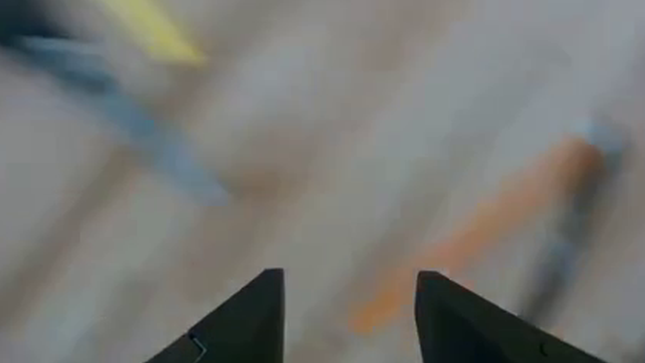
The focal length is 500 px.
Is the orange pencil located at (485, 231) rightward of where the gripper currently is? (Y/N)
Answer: Y
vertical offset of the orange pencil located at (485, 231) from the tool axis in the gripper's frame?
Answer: You'd move 5.1 cm down.
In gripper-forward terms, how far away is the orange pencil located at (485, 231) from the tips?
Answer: 15.3 cm in the pointing direction.
